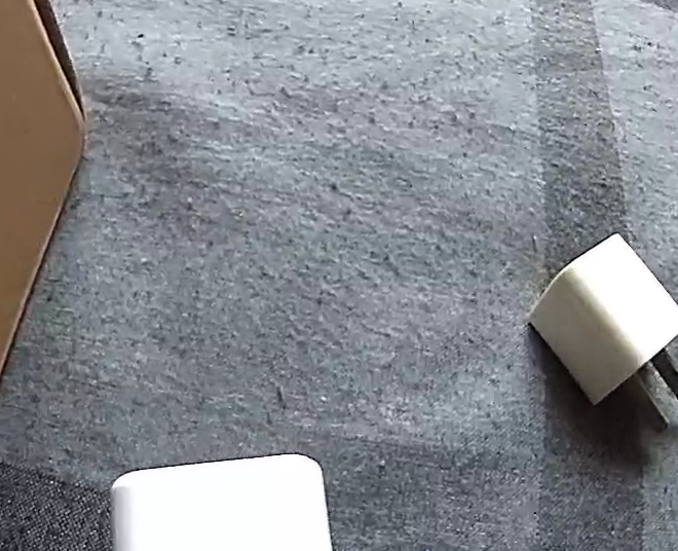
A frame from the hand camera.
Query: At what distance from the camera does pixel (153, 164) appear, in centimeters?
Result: 17.4 centimeters.
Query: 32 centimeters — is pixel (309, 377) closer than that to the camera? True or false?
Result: True.
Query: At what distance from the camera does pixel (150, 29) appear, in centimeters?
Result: 20.9 centimeters.
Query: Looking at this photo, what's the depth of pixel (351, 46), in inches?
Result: 8.2 inches.
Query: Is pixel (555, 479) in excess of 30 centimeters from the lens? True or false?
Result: False.
